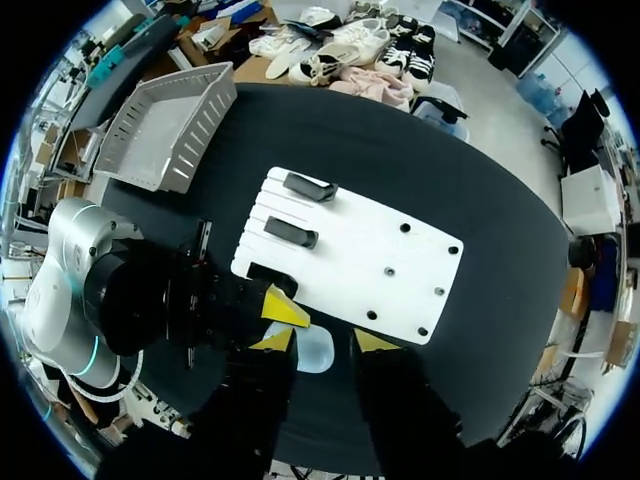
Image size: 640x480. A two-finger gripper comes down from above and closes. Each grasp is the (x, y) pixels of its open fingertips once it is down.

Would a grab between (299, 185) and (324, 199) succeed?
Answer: No

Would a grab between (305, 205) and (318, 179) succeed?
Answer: Yes

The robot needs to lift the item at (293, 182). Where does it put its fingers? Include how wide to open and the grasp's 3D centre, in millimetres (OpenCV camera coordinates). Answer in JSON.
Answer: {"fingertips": [[305, 206], [317, 176]], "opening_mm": 43, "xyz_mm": [-17, -76, 263]}

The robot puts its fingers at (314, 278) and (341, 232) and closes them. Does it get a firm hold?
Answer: No

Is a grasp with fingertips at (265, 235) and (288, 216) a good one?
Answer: Yes

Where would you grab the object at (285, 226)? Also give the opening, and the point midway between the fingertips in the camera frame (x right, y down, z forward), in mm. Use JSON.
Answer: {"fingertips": [[287, 250], [299, 218]], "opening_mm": 42, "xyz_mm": [-39, -21, 262]}

